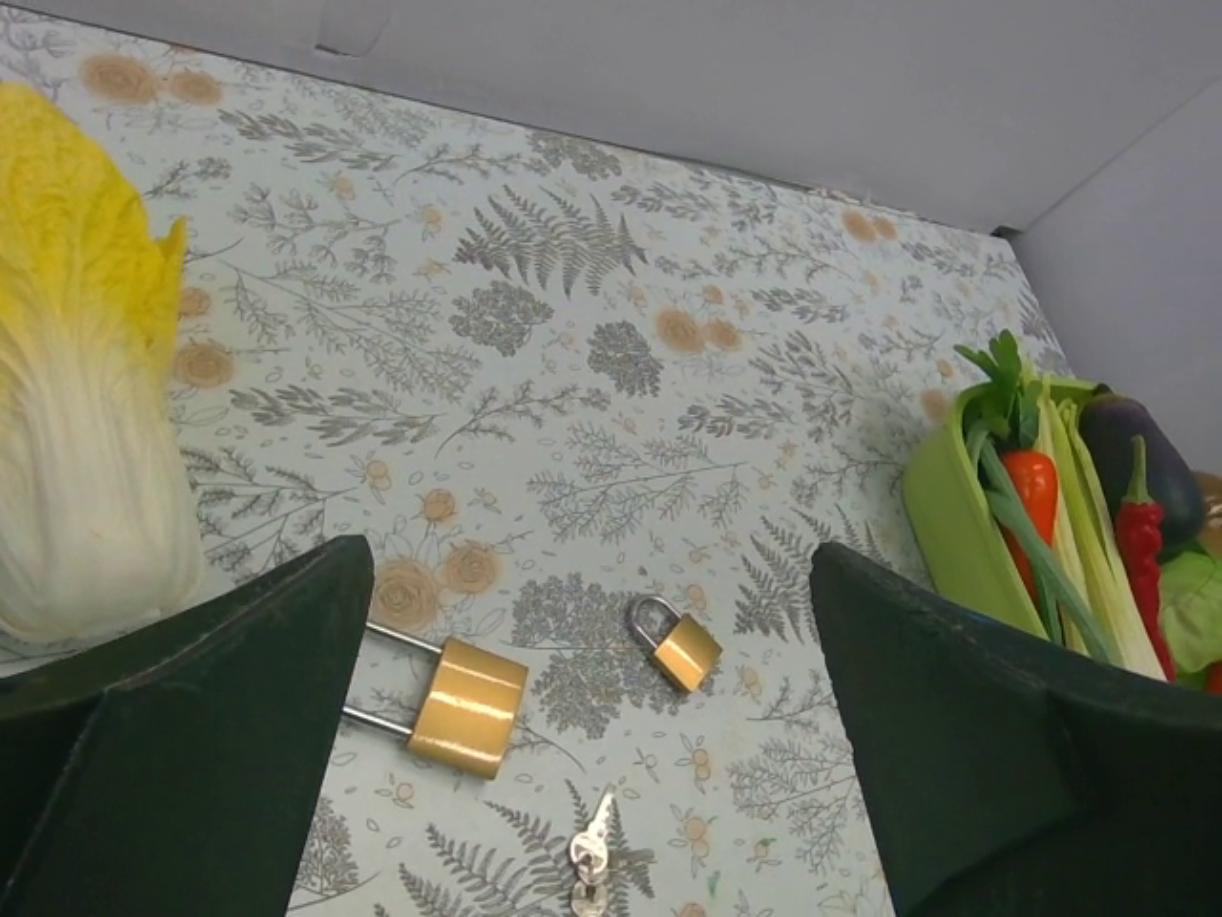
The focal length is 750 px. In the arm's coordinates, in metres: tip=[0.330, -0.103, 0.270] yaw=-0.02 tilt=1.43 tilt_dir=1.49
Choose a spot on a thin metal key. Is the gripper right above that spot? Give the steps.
Thin metal key: pixel (587, 849)
Where the gripper would land: (355, 755)
Offset right in the image ≈ 0.118 m
Offset up in the image ≈ -0.034 m
Image right, in the arm's axes = (cos(yaw), sin(yaw)) = (cos(-0.02), sin(-0.02)) = (1.000, -0.020)
Image up, in the arm's axes = (-sin(yaw), cos(yaw)) = (0.020, 1.000)
Move = offset right · image right + offset up · image up = 0.118 · (1.000, -0.020) + (-0.034) · (0.020, 1.000) = (0.117, -0.036) m
Target = tip + move = (0.330, -0.103) + (0.117, -0.036) = (0.447, -0.139) m
Distance to move = √(0.117² + (-0.036)²) = 0.122 m
Lined up (within 0.02 m)? 0.122 ≥ 0.02, so no
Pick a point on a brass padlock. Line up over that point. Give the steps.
Brass padlock: pixel (468, 711)
Where the gripper would land: (355, 755)
Offset right in the image ≈ 0.047 m
Offset up in the image ≈ 0.021 m
Image right, in the arm's axes = (cos(yaw), sin(yaw)) = (cos(-0.02), sin(-0.02)) = (1.000, -0.020)
Image up, in the arm's axes = (-sin(yaw), cos(yaw)) = (0.020, 1.000)
Move = offset right · image right + offset up · image up = 0.047 · (1.000, -0.020) + 0.021 · (0.020, 1.000) = (0.047, 0.020) m
Target = tip + move = (0.330, -0.103) + (0.047, 0.020) = (0.377, -0.083) m
Distance to move = √(0.047² + 0.020²) = 0.051 m
Lined up already (within 0.02 m)? 0.051 ≥ 0.02, so no
